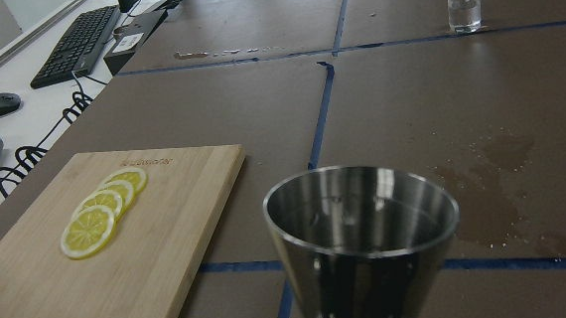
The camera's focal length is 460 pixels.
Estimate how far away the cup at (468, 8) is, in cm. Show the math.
Real span ≈ 4.5 cm
Edges: (448, 8), (480, 8)
Apparent span = 480 - 448 = 32 px
Distance from the camera = focal length * real span / apparent span = 460 * 4.5 / 32 = 64.7 cm
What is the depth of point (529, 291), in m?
0.352
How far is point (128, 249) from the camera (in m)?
0.448
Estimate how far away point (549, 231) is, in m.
0.392
